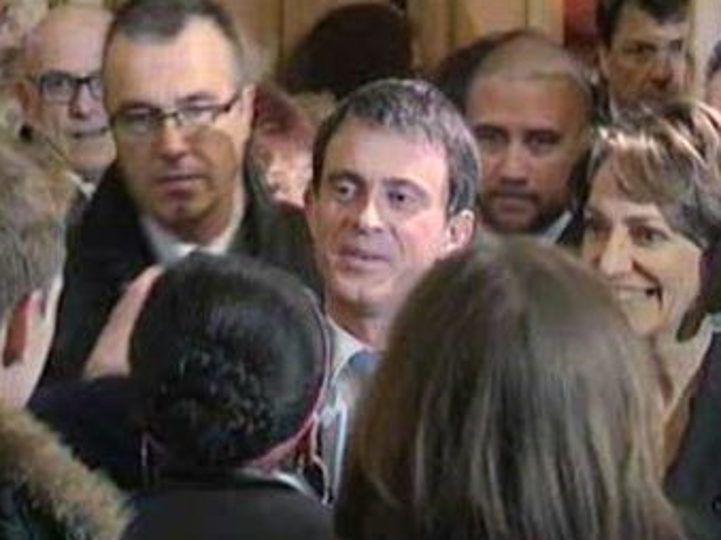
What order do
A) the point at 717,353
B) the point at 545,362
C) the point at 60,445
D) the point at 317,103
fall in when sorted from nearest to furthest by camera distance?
the point at 545,362, the point at 60,445, the point at 717,353, the point at 317,103

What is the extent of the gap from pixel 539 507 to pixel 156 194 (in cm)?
160

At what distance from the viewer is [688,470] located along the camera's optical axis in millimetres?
2544

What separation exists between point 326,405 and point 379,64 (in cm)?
183

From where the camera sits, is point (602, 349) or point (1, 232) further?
point (1, 232)

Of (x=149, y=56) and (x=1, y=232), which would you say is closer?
(x=1, y=232)

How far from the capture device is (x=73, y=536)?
2007 millimetres

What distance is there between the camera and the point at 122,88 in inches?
126

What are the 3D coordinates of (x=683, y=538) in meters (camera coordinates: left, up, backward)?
(-0.25, -0.21, -1.75)

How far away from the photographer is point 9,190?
2251 mm

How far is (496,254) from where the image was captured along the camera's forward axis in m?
1.72

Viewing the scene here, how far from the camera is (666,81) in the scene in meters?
4.37

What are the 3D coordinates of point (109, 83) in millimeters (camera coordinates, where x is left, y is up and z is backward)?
(356, 264, -3233)

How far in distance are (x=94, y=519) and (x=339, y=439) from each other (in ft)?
2.20

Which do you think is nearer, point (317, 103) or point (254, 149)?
point (254, 149)

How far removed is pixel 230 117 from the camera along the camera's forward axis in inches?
126

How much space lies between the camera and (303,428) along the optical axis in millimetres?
2138

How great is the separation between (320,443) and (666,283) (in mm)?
452

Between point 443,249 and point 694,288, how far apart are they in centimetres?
34

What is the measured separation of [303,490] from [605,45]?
250 centimetres

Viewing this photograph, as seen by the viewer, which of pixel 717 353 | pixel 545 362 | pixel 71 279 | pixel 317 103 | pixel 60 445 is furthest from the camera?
pixel 317 103

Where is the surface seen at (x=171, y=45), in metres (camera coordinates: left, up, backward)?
(0.27, 0.32, -3.21)

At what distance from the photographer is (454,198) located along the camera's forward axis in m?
2.90
